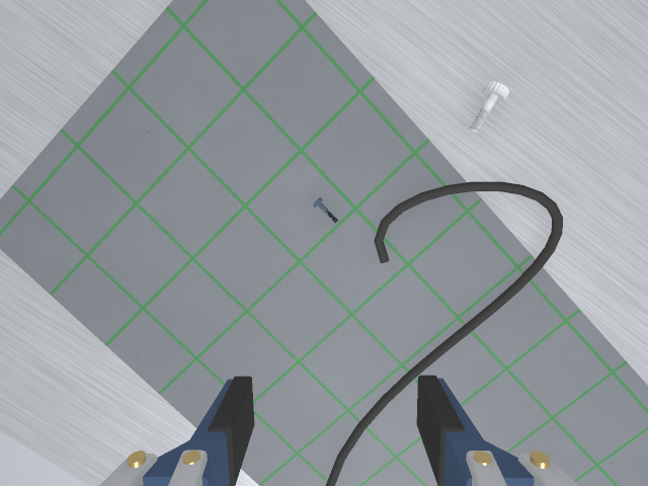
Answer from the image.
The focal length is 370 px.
Prompt: Checking: how far is the bolt near (324, 209) from pixel (331, 88)? No need to be exact. Spell it out.
Response: Eight centimetres

Prompt: What depth would a depth sensor at the camera report for the bolt near (324, 209)? No need to be exact. Spell it out.
Response: Twenty-four centimetres

Prompt: Not the pixel distance, the real one: how far is pixel (196, 377) from pixel (223, 99)? No need to be exact. Spell it out.
Response: Nineteen centimetres

Prompt: the depth at pixel (583, 323)? No need to be exact. Spell it out.
Response: Twenty-five centimetres

Prompt: In the actual world, pixel (336, 167) is how far from pixel (191, 245)? No need to be exact. Spell it out.
Response: Eleven centimetres

Prompt: Depth reading at pixel (223, 99)? No need to be exact. Spell it out.
Response: Twenty-three centimetres

Prompt: Let me know the depth of pixel (196, 377). No need to be exact. Spell it out.
Response: Twenty-six centimetres

